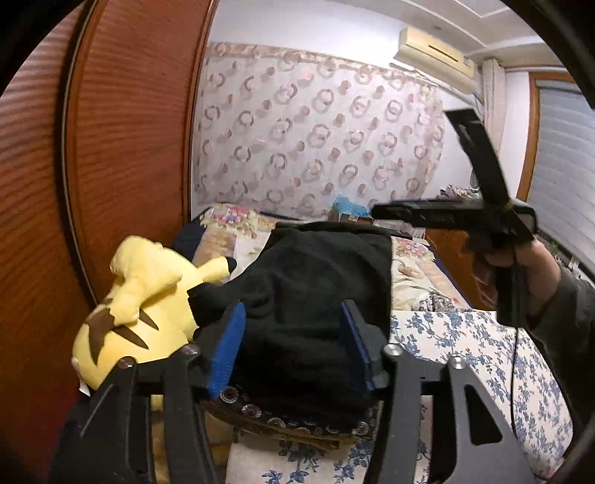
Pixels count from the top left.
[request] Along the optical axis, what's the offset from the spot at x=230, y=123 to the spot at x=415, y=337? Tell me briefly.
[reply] That's about -1.37 m.
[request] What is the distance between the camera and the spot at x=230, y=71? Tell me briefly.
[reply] It's roughly 1.47 m from the lens.
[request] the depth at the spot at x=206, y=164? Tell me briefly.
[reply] It's about 1.88 m away.
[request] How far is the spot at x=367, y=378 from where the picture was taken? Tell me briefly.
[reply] Approximately 0.07 m.
